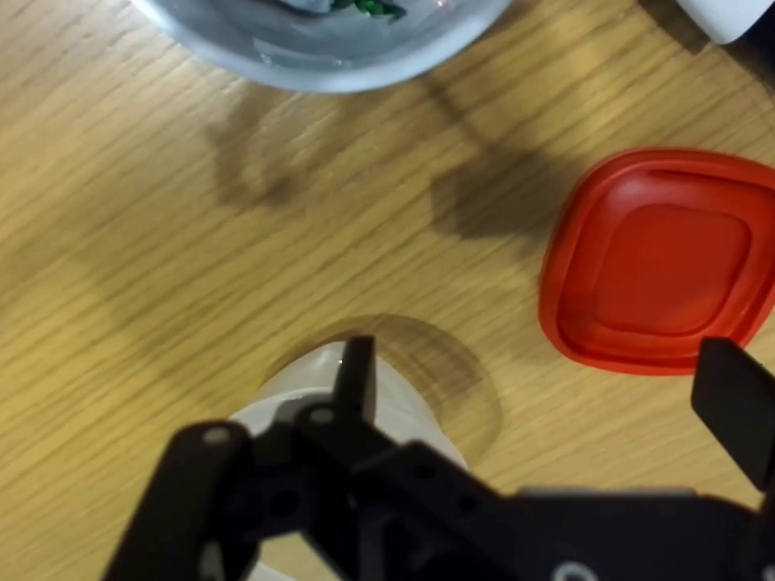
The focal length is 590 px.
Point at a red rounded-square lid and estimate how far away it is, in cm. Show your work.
Pixel: (669, 261)
Endpoints: (644, 374), (697, 149)
Apparent span = √((697 - 644)² + (374 - 149)²) = 231 px
True span ≈ 11.3 cm
Depth = focal length · true span / apparent span = 590 · 11.3 / 231 = 28.9 cm
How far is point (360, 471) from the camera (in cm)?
9.3
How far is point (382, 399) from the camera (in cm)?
25.4
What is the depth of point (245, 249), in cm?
26.8
